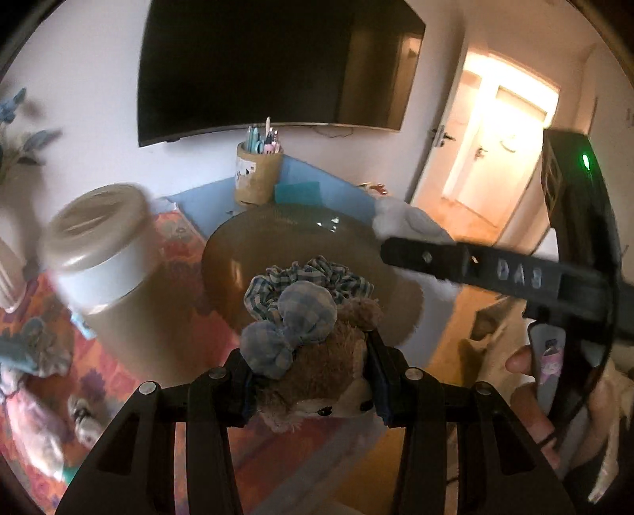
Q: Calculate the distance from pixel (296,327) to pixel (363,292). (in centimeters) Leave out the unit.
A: 4.3
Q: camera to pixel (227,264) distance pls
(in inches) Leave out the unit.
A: 11.1
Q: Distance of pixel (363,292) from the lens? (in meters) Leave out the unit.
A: 0.115
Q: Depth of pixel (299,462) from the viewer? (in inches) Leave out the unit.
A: 7.0
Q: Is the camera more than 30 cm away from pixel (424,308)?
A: yes
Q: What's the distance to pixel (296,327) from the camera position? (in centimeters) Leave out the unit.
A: 8.5
